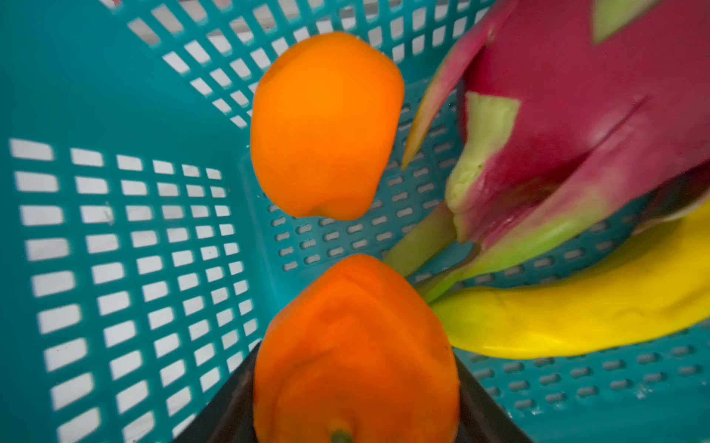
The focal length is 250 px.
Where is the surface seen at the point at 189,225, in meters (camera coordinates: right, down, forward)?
(-0.080, 0.005, 0.124)

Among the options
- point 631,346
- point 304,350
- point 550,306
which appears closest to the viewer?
point 304,350

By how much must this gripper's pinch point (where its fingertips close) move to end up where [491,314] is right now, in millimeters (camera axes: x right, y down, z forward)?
(62, -10, 14)

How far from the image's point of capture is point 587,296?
3.93 inches

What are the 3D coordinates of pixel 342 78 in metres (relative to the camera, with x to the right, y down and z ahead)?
(-0.003, -0.041, 0.081)

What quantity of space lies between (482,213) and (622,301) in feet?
0.221

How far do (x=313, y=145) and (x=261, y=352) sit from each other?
6.3 cm

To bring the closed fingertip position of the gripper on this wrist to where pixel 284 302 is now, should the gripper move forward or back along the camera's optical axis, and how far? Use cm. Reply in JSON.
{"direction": "forward", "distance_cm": 5.8}

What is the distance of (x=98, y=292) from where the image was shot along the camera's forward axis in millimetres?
87

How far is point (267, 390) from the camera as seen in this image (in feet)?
0.229

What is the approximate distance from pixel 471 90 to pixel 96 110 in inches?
5.67

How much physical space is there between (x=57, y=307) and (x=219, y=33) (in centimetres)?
10.5

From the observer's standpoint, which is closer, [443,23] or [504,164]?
[504,164]

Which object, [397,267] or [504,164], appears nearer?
[504,164]

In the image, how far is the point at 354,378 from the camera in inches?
2.59

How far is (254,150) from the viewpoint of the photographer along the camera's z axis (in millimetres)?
93

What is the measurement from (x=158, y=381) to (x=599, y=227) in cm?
21.0

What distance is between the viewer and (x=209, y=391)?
11.0 centimetres

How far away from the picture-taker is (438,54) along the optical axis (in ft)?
0.442

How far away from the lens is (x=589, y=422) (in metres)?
0.123

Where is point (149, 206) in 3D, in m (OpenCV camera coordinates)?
(-0.089, -0.003, 0.110)

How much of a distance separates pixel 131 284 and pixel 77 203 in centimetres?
3.3

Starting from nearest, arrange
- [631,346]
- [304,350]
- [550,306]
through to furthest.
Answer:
1. [304,350]
2. [550,306]
3. [631,346]

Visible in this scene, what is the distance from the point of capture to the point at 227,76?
117 millimetres

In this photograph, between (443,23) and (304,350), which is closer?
(304,350)

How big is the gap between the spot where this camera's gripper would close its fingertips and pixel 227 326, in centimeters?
7.0

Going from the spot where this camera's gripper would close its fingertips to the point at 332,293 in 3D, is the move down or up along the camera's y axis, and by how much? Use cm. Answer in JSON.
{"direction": "up", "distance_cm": 2.9}
